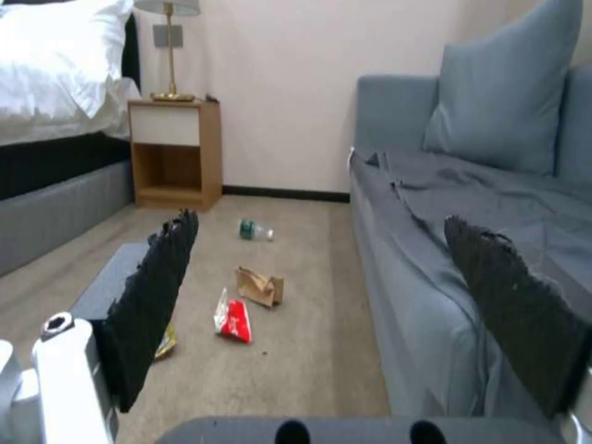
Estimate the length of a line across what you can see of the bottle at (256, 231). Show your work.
True size ≈ 16.1 cm
Endpoints: (238, 228), (273, 234)
Size in the image = √((273 - 238)² + (234 - 228)²) = 36 px
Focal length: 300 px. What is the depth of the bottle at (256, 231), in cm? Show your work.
Depth = focal length · true size / size in the image = 300 · 16.1 / 36 = 134.2 cm
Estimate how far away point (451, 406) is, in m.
0.39
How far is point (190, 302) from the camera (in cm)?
96.9
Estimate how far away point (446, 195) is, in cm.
77.4
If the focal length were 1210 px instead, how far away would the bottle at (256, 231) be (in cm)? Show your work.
Depth = focal length · true size / size in the image = 1210 · 16.1 / 36 = 541.1 cm
